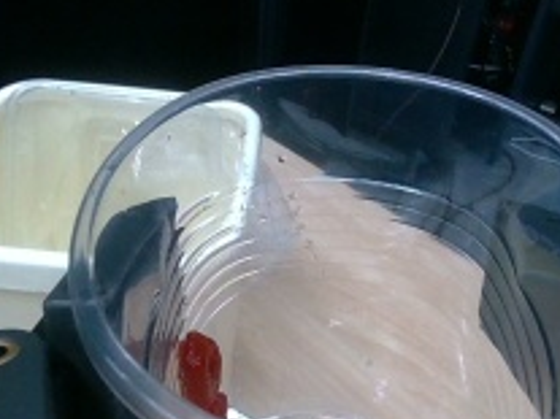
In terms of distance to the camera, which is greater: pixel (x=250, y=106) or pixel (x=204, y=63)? pixel (x=204, y=63)
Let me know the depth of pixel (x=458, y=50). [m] 1.43 m
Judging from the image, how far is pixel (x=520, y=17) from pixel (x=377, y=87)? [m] 1.94 m
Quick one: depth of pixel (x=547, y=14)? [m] 1.34 m
